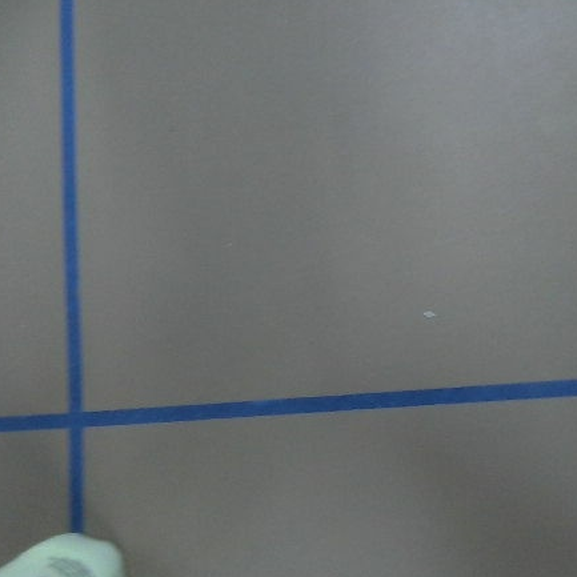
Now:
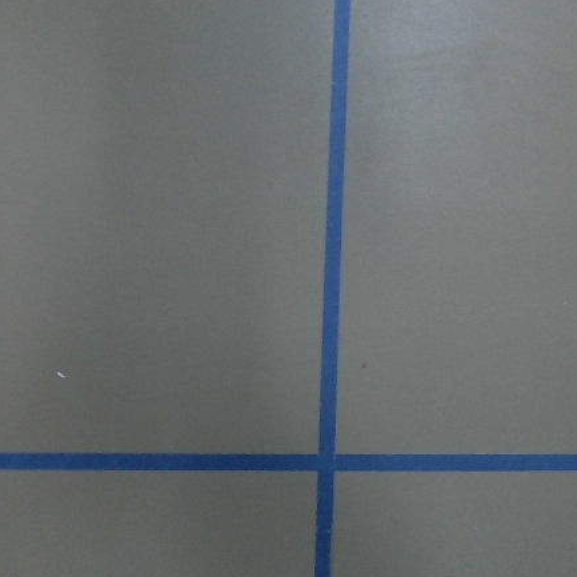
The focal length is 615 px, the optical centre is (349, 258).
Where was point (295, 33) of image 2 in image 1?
out of view
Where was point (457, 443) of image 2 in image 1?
out of view
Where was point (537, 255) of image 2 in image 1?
out of view
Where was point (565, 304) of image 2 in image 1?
out of view
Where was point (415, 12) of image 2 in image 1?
out of view
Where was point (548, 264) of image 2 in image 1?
out of view
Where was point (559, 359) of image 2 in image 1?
out of view
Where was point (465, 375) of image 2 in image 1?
out of view
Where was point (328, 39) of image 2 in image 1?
out of view
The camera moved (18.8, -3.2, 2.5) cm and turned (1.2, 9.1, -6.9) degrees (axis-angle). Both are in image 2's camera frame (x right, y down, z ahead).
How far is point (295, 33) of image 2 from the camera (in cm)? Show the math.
In image 1: out of view, so can't triangulate
Depth by eye ≈ 39.5 cm
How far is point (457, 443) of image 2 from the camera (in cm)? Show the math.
In image 1: out of view, so can't triangulate
Depth by eye ≈ 37.3 cm
